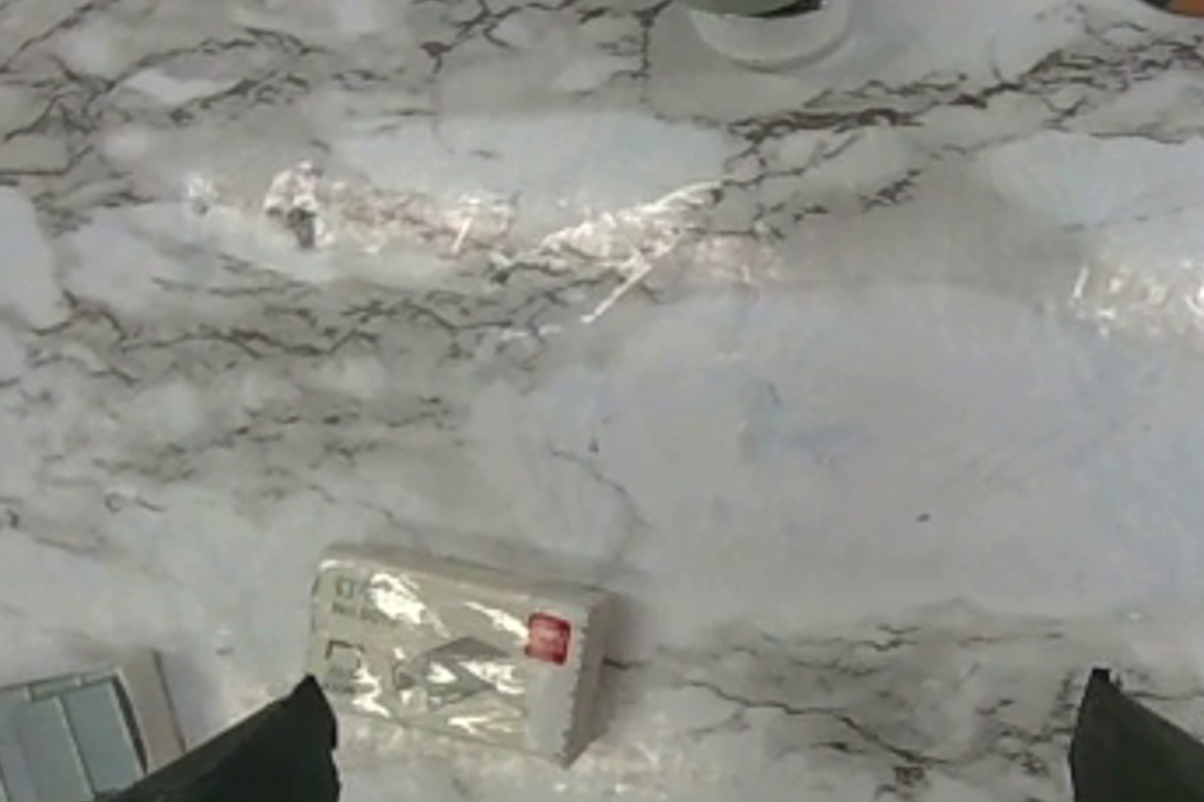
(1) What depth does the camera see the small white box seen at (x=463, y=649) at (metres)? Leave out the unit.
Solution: 0.256
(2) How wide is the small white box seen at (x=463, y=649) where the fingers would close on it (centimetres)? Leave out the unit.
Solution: 3.2
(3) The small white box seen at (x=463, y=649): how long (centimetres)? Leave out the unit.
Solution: 5.5
